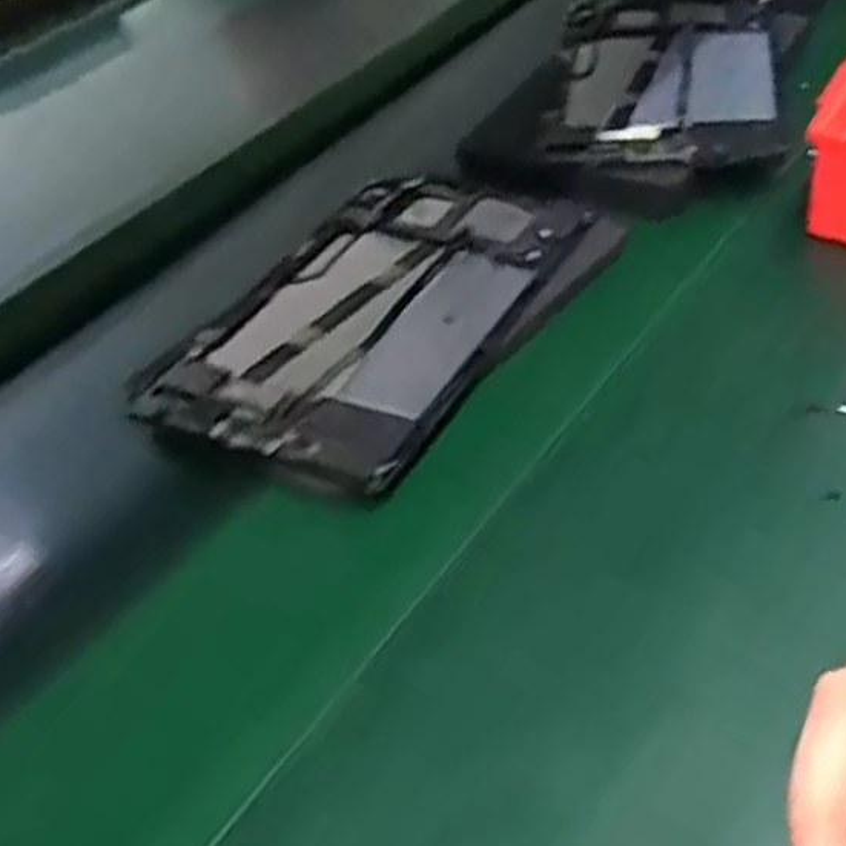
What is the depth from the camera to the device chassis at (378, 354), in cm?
58.5
